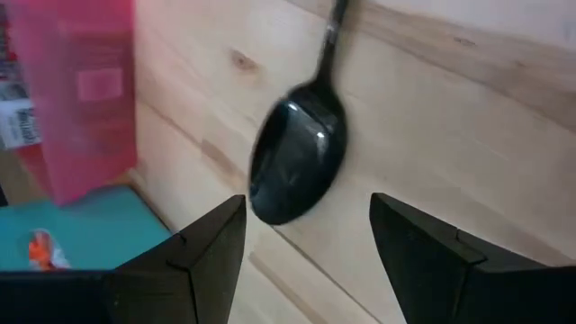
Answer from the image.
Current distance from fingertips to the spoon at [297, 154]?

32 mm

